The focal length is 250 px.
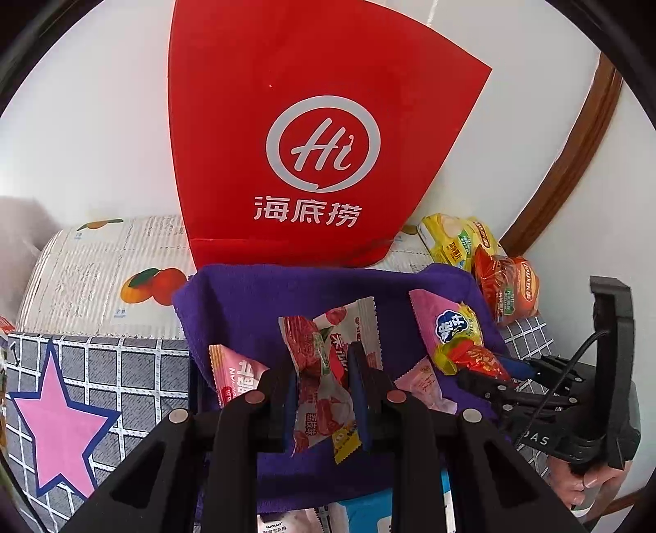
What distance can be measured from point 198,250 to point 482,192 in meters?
0.489

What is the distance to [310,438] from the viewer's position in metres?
0.111

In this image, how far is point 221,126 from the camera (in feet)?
0.438

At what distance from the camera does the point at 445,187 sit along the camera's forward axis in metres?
0.374

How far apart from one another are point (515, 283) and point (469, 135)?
23.6 cm

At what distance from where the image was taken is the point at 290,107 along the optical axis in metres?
0.132

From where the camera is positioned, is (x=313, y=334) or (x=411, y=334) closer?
(x=313, y=334)

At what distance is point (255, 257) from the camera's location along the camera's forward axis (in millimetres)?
250

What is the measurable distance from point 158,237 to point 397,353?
31.9 centimetres

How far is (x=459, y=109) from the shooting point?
0.141 metres

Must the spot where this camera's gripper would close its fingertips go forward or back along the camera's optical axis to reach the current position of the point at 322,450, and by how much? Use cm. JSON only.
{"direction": "forward", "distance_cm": 4.8}

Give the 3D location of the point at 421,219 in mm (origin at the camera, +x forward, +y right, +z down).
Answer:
(377, 159, -106)

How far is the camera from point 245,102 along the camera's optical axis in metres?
0.123

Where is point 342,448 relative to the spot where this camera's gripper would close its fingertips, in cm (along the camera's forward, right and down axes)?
(3.1, 1.5, 8.9)

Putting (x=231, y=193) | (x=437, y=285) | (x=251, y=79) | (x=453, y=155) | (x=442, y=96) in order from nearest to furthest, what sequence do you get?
(x=251, y=79)
(x=442, y=96)
(x=231, y=193)
(x=437, y=285)
(x=453, y=155)

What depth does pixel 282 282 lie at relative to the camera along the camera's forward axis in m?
0.238

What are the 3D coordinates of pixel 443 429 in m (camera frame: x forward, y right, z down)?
(0.063, 0.038, 0.045)

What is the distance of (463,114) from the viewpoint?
0.475ft

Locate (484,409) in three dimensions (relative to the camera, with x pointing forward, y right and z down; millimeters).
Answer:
(223, 188, 146)

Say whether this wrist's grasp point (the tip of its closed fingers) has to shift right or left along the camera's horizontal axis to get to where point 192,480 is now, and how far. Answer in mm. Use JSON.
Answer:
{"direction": "left", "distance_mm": 36}

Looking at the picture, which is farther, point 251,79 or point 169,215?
point 169,215

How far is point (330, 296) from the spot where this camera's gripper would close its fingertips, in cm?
12.7

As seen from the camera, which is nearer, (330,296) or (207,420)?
(207,420)

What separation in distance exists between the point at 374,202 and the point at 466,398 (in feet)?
0.772

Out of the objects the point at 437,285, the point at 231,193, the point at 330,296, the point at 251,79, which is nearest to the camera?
the point at 251,79

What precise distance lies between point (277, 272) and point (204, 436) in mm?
185

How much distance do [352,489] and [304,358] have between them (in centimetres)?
12.9
